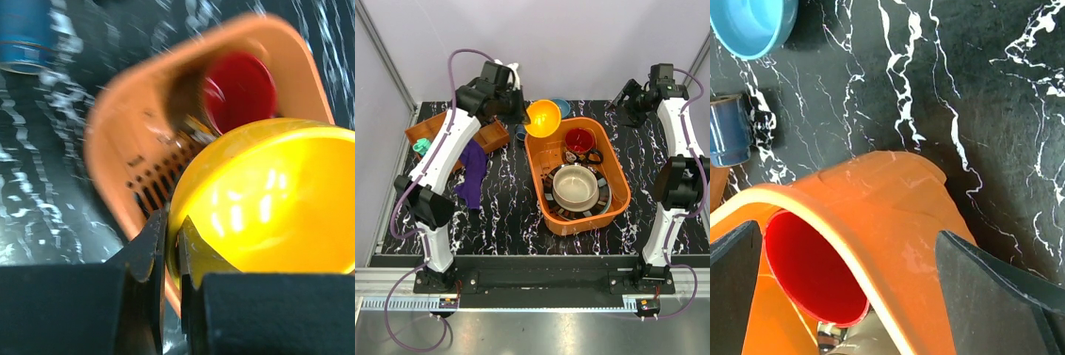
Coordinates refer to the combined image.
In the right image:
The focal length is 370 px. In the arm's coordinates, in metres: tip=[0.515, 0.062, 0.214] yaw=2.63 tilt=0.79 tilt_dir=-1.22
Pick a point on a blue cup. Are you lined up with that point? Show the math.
Blue cup: at (722, 130)
Where the gripper would land if lowered straight down: (997, 136)
Error right in the image: about -0.300 m
Error up in the image: about -0.026 m
Image right, in the arm's axes = (cos(yaw), sin(yaw)) = (cos(2.63), sin(2.63)) = (-0.872, 0.490)
Image up, in the arm's axes = (-sin(yaw), cos(yaw)) = (-0.490, -0.872)
Move = error right * image right + error up * image up = -0.300 * (-0.872, 0.490) + (-0.026) * (-0.490, -0.872) = (0.274, -0.124) m
Goal = tip + move = (0.515, 0.062) + (0.274, -0.124) = (0.789, -0.062) m
Length of the move = sqrt(0.274^2 + (-0.124)^2) = 0.301 m
Lined up (within 0.02 m)? 0.301 >= 0.02, so no
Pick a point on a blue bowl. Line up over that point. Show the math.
Blue bowl: at (748, 1)
Where the gripper would land if lowered straight down: (997, 136)
Error right in the image: about -0.266 m
Error up in the image: about 0.111 m
Image right, in the arm's axes = (cos(yaw), sin(yaw)) = (cos(2.63), sin(2.63)) = (-0.872, 0.490)
Image up, in the arm's axes = (-sin(yaw), cos(yaw)) = (-0.490, -0.872)
Move = error right * image right + error up * image up = -0.266 * (-0.872, 0.490) + 0.111 * (-0.490, -0.872) = (0.178, -0.227) m
Goal = tip + move = (0.515, 0.062) + (0.178, -0.227) = (0.693, -0.165) m
Length of the move = sqrt(0.178^2 + (-0.227)^2) = 0.288 m
Already lined up (within 0.02 m)? 0.288 >= 0.02, so no
